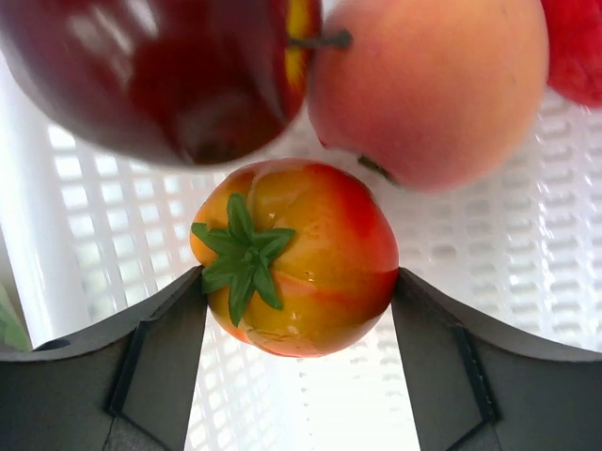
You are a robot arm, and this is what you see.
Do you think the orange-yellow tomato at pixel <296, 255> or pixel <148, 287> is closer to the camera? Closer: the orange-yellow tomato at pixel <296, 255>
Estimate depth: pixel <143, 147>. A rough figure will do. Around 9 cm.
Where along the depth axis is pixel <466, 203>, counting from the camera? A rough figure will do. Close to 16 cm.
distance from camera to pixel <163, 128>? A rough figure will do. Looks like 9 cm.
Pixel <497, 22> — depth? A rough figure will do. Roughly 9 cm from the viewpoint.
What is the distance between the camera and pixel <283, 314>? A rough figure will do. Approximately 11 cm.
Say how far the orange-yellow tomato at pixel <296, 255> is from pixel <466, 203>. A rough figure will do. Best guess: 9 cm.
